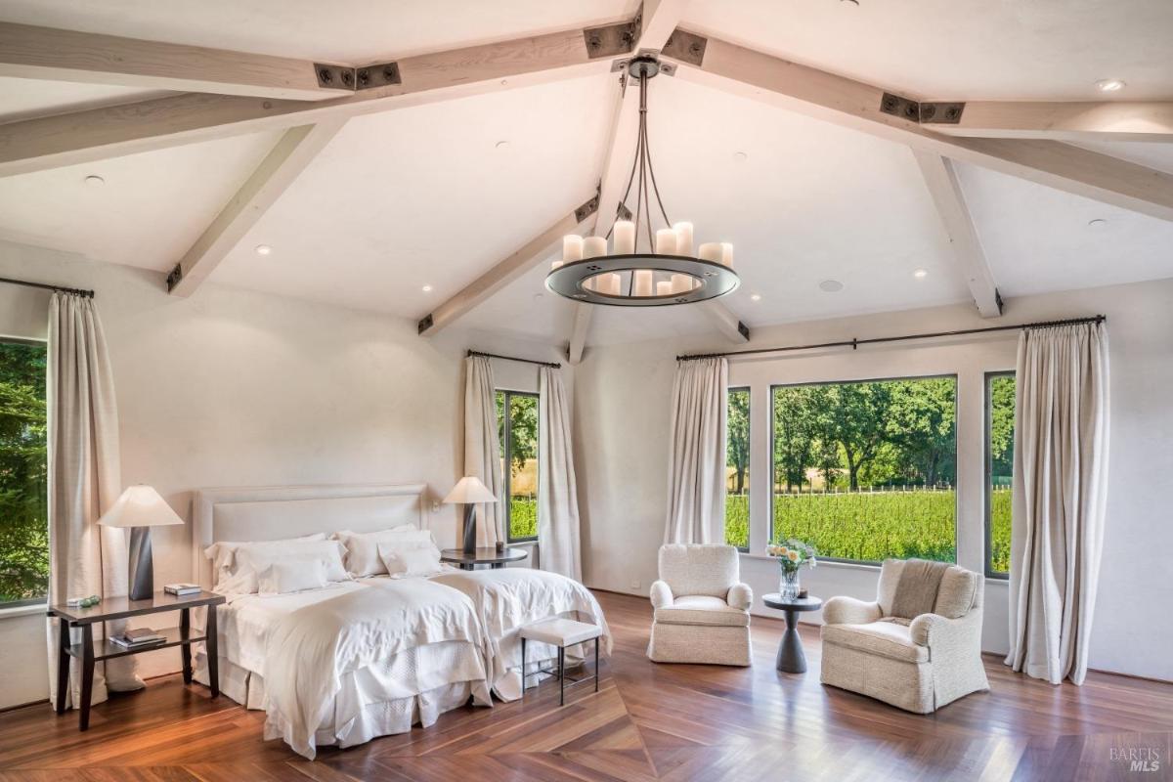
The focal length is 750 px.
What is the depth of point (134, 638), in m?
4.605
